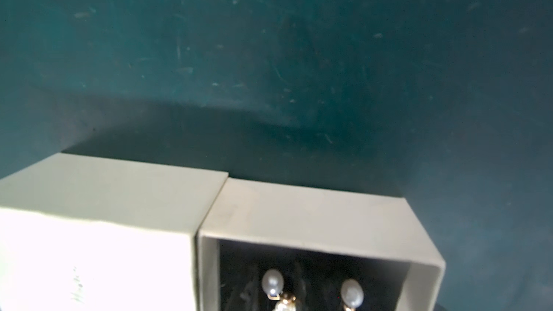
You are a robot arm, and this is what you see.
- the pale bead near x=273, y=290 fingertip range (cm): 1.6
